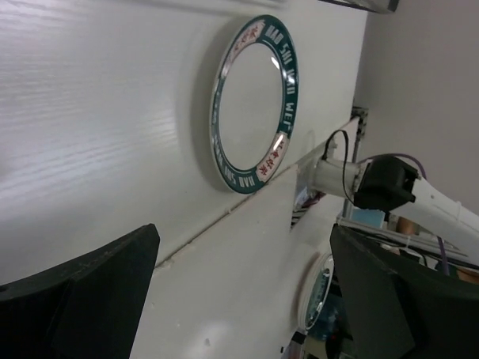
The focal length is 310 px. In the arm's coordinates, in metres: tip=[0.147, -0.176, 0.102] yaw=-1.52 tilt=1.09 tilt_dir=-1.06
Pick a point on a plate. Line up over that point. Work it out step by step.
Plate: pixel (256, 90)
Where the gripper would land: (102, 184)
Gap right in the image ~ 0.189 m
Gap up in the image ~ 0.031 m
Image right, in the arm's axes = (cos(yaw), sin(yaw)) = (cos(-1.52), sin(-1.52)) = (0.051, -0.999)
Image up, in the arm's axes = (-sin(yaw), cos(yaw)) = (0.999, 0.051)
Move = gap right * image right + gap up * image up = 0.189 * (0.051, -0.999) + 0.031 * (0.999, 0.051) = (0.041, -0.187) m
Target = tip + move = (0.147, -0.176) + (0.041, -0.187) = (0.188, -0.363) m
Length of the move = sqrt(0.041**2 + (-0.187)**2) = 0.191 m
Lined up before the move (within 0.02 m)? 0.191 >= 0.02, so no
